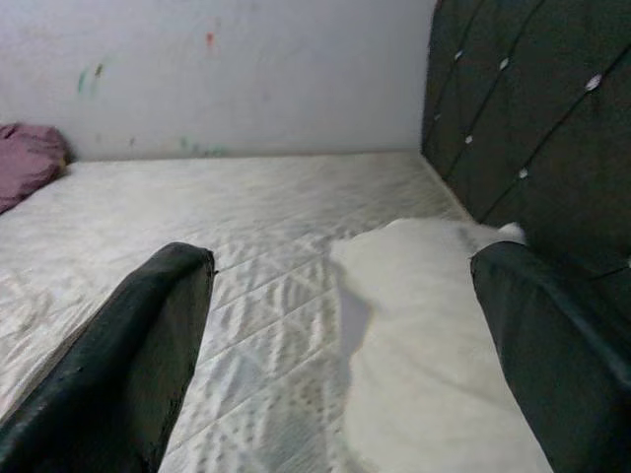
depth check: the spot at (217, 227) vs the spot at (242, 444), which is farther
spot at (217, 227)

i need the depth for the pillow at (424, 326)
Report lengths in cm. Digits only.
42

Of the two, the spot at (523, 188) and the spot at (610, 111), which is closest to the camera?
spot at (610, 111)

